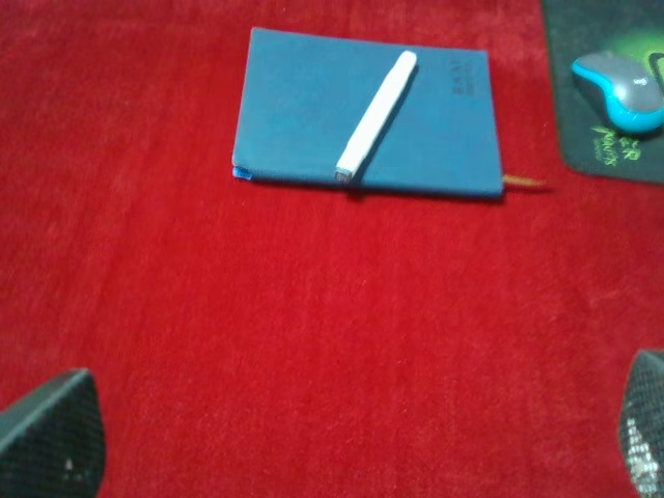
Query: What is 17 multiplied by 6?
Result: 102
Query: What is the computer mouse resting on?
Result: The computer mouse is resting on a dark mouse pad.
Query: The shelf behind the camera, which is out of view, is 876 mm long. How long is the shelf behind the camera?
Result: 876 mm
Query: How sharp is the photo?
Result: The photo is somewhat soft and grainy, so fine details are not crisp.
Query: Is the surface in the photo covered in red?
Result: Yes, it's red.
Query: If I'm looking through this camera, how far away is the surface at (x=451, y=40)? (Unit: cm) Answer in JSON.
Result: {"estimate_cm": 60.7}
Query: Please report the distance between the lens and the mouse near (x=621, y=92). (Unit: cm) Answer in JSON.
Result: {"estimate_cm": 53.7}
